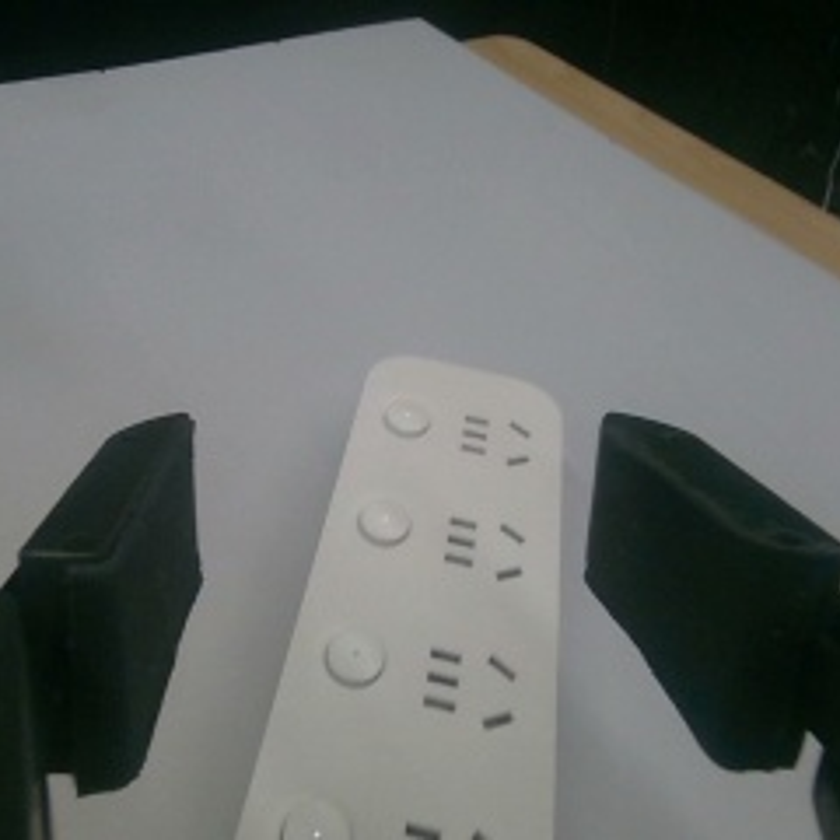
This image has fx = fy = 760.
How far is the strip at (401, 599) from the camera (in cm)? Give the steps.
Actual span ≈ 6.9 cm
Edge pixels: (304, 597), (559, 603)
Span in the image = √((559 − 304)² + (603 − 597)²) = 255 px
Distance = focal length × actual span ÷ span in the image = 760 × 6.9 ÷ 255 = 20.6 cm
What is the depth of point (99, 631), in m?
0.068
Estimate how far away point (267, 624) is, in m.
0.229
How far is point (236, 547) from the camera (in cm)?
24.6
